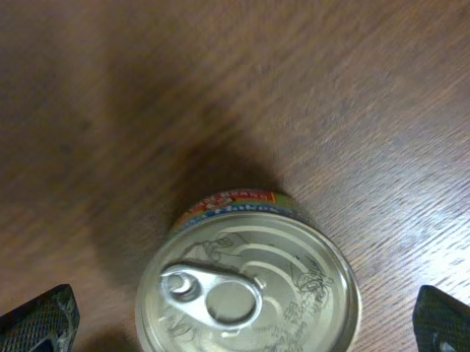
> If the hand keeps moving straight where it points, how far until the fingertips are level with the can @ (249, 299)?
1.1 centimeters
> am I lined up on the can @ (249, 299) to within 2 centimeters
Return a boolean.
true
